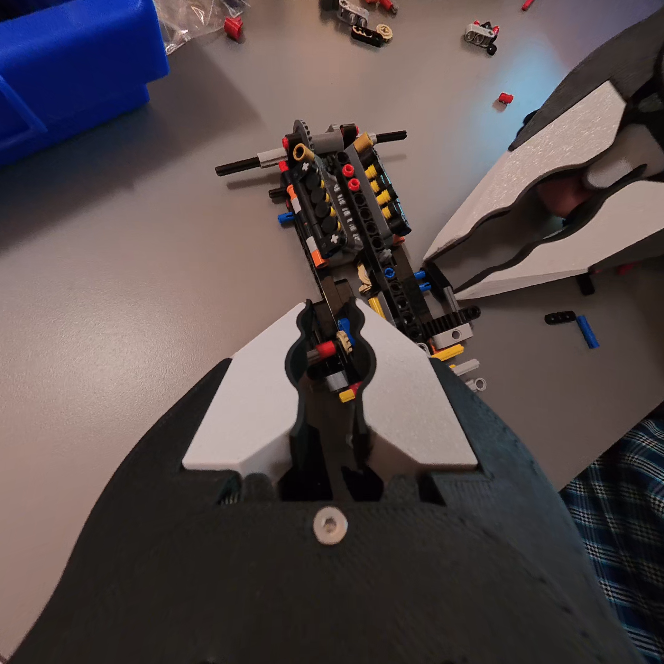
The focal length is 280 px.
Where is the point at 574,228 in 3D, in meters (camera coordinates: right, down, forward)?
(0.118, -0.050, 0.135)

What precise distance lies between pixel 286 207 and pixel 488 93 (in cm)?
20.3

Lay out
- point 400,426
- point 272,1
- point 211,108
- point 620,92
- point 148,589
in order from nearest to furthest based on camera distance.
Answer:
point 148,589 → point 400,426 → point 620,92 → point 211,108 → point 272,1

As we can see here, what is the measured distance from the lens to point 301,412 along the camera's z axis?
75 mm

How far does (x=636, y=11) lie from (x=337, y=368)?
0.515 m

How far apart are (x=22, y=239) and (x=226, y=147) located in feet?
0.368

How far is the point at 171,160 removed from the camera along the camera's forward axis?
0.156 metres

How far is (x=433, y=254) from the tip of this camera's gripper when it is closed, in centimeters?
6.8

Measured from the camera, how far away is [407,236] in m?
0.183

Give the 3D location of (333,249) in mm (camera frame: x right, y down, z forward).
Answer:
(1, -41, 138)

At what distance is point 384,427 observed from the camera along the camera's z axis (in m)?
0.071

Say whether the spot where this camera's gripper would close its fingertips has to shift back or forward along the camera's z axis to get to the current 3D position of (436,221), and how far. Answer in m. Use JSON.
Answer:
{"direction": "forward", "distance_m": 0.039}

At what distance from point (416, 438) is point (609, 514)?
23.6cm

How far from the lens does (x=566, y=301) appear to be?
0.667ft

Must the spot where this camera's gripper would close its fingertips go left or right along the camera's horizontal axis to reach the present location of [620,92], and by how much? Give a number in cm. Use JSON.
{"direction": "right", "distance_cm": 12.4}

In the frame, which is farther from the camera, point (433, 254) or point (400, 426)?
point (433, 254)

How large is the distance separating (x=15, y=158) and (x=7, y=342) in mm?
88

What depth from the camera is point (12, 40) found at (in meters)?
0.098

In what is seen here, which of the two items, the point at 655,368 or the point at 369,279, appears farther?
the point at 655,368

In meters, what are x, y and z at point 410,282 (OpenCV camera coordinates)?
(0.045, -0.028, 0.160)

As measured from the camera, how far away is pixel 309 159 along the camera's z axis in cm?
14.0

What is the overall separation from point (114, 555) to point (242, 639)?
28 millimetres

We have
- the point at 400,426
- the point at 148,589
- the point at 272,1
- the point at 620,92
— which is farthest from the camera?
the point at 272,1

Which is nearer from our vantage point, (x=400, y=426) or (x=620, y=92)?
(x=400, y=426)

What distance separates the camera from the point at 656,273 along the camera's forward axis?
230mm

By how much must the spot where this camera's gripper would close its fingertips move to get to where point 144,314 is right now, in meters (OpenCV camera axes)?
(-0.094, 0.007, -0.013)

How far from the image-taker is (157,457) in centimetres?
6.4
